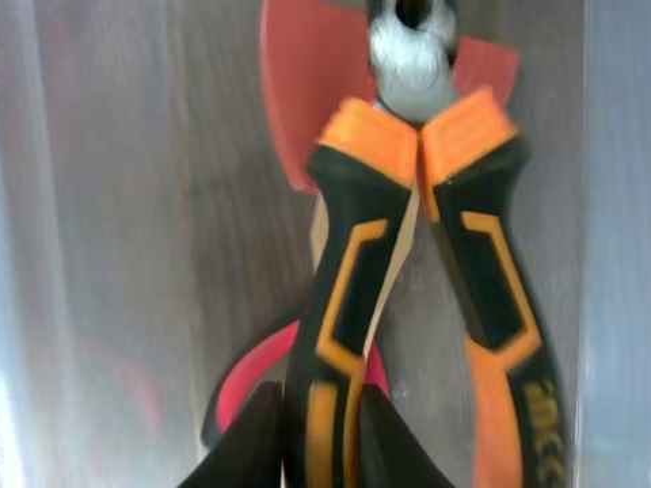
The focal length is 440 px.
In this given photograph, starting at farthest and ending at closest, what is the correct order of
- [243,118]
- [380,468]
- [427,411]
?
[427,411] → [243,118] → [380,468]

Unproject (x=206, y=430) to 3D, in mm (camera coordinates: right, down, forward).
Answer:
(-50, 78, 182)

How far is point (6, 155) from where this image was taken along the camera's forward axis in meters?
0.164

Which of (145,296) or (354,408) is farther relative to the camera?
(145,296)

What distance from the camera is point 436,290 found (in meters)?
0.188

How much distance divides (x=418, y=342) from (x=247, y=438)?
0.133m

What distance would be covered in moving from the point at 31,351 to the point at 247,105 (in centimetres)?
13.1

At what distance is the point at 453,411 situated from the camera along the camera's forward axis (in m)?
0.194

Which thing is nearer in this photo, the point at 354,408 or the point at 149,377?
the point at 354,408

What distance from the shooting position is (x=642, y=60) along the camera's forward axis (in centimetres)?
18.6

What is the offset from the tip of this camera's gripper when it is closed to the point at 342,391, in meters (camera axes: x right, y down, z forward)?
(0.005, -0.009, -0.019)

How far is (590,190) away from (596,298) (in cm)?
4.8

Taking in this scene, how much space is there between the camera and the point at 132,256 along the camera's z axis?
0.173 metres

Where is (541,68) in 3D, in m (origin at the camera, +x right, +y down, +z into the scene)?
(0.091, -0.074, 0.186)

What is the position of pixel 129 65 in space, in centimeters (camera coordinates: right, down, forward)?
(-7.5, -6.9, 16.6)

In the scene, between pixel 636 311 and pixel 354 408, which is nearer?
pixel 354 408

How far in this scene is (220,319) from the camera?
179 mm

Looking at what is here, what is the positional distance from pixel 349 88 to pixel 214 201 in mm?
68

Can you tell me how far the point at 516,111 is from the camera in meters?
0.186

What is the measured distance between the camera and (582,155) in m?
0.191

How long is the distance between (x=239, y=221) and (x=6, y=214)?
9.0cm

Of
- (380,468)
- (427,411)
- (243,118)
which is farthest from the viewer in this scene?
(427,411)

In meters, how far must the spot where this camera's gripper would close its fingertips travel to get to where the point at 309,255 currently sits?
0.091

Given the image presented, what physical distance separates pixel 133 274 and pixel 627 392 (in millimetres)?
222

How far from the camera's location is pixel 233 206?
6.90 inches

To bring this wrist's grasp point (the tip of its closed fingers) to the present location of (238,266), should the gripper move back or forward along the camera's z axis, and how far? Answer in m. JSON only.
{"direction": "forward", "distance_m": 0.083}

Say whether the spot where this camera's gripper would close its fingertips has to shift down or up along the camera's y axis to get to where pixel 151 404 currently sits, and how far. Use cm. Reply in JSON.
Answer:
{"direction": "down", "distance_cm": 3.2}
